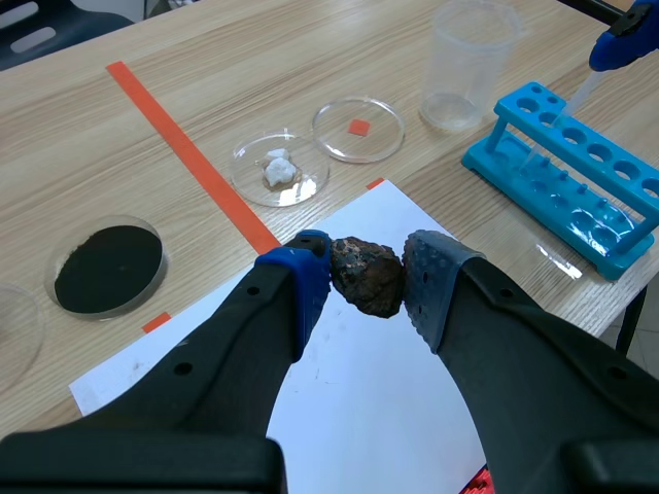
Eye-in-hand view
is the camera less than 10 cm away from the spot at <577, 152>
Write 1 for yes and 0 for no.

0

Could you figure out which of the petri dish at pixel <108, 268> and the white paper sheet at pixel <391, 413> is farther away?

The petri dish

Where along the depth axis is the dark brown mineral at pixel <362, 270>, counting from the camera? Round it.

About 14 cm

Which has more distance from the camera: the spot at <416, 259> or the spot at <518, 83>?

The spot at <518, 83>

Camera-to-spot at <549, 160> range? Round it.

About 37 cm

How far does the spot at <236, 408> lie from the point of view of this shot? Round it.

About 8 cm

Is it the spot at <218, 136> or the spot at <513, 268> that's farther from the camera?

The spot at <218, 136>

